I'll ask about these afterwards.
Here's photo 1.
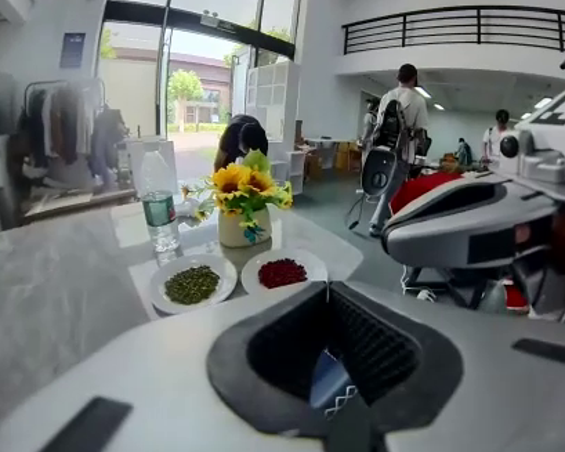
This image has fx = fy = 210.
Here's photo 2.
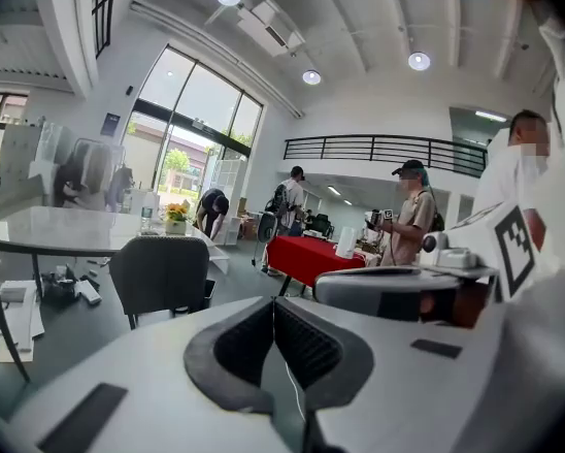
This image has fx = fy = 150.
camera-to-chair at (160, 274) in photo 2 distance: 0.51 meters
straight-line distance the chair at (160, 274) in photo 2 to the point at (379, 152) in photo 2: 4.85 meters
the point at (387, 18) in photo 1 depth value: 2.53 meters
